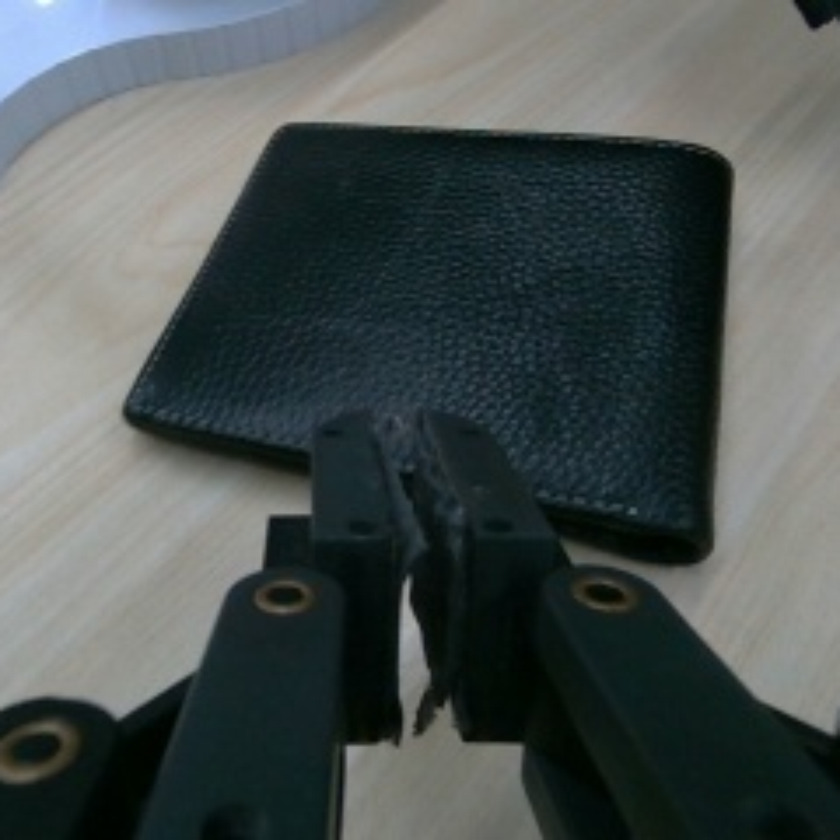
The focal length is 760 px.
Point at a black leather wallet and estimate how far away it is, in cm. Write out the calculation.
Position in the image: (474, 274)
Endpoints: (217, 235), (719, 366)
Apparent size = √((719 - 217)² + (366 - 235)²) = 519 px
Real size ≈ 11.3 cm
Distance from the camera = focal length · real size / apparent size = 760 · 11.3 / 519 = 16.5 cm
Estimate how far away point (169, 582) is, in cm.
14.4
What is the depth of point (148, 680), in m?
0.134
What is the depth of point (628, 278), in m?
0.159
